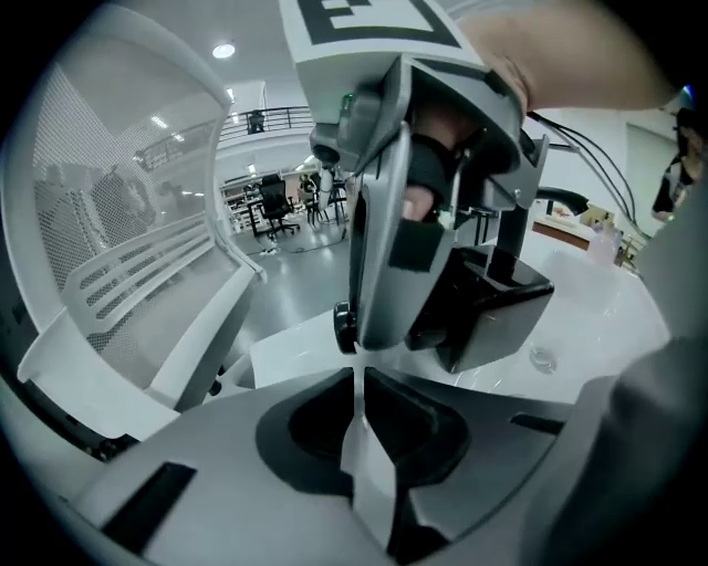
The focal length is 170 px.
> The spot at pixel <339, 312> to the spot at pixel <376, 233>, how far?
A) 6.6 cm
B) 17.9 cm
C) 10.9 cm
A
> Depth of the spot at pixel <229, 221> from the viewer?
A) 621.7 cm
B) 379.6 cm
B
> Is the camera closer to the spot at pixel <293, 160> than to the spot at pixel <221, 333>?
A) Yes
B) No
B
> What depth does the camera see the spot at pixel <302, 249> at?
A) 562.7 cm
B) 956.9 cm
C) 330.8 cm
D) 194.5 cm
D
> How far from the camera would you say the spot at pixel <376, 233> is?
A) 16.1 cm
B) 1.7 cm
C) 7.6 cm
D) 3.6 cm
C
> How far back from the lens is the spot at pixel <339, 312>?
A) 12.0 cm
B) 7.0 cm
C) 4.0 cm
D) 20.7 cm
A
> What is the depth value of the spot at pixel <219, 237>?
A) 36.3 cm
B) 54.8 cm
A
> What is the true 3D distance from the spot at pixel <293, 160> to the spot at pixel <229, 221>?
A) 421.7 cm
B) 257.4 cm
B
